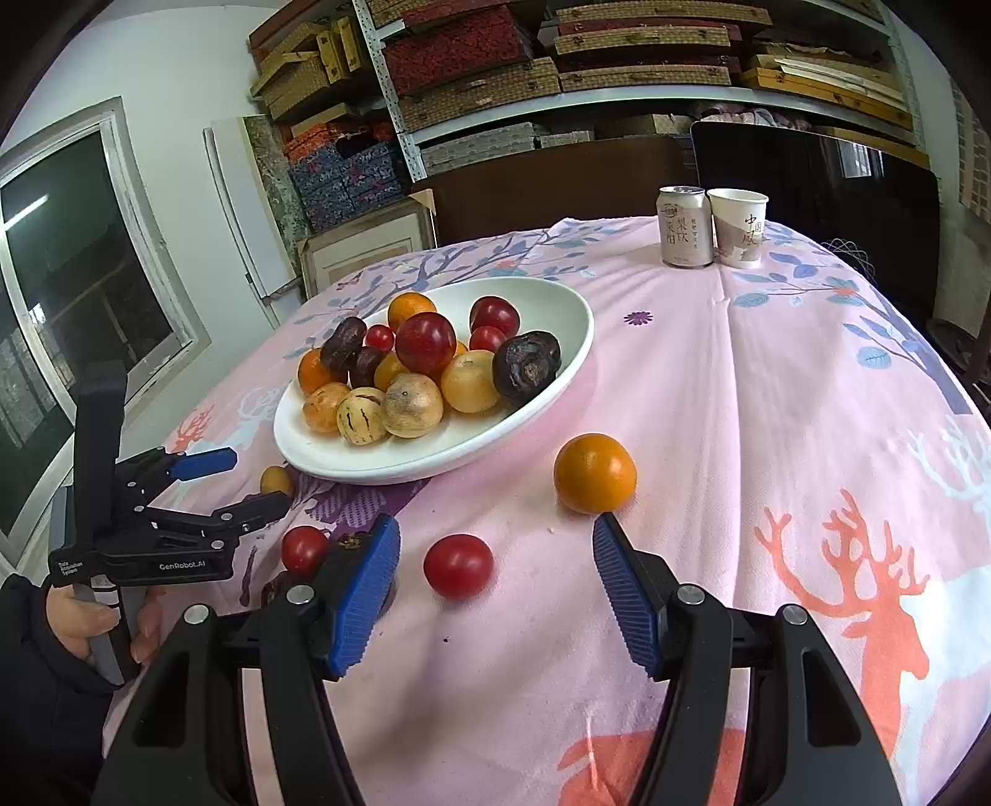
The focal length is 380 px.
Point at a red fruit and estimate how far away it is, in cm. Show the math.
Pixel: (425, 340)
Endpoints: (425, 312), (425, 374)
Apparent span = 374 - 312 = 62 px
Actual span ≈ 3.9 cm
Depth = focal length * actual span / apparent span = 380 * 3.9 / 62 = 23.9 cm
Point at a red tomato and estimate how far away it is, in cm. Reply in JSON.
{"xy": [459, 563], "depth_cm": 15.0}
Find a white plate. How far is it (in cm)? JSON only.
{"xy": [549, 306], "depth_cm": 30.3}
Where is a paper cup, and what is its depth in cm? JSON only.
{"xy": [737, 211], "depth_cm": 29.5}
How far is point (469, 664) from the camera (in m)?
0.133
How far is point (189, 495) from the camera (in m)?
0.271
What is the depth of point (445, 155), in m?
1.070
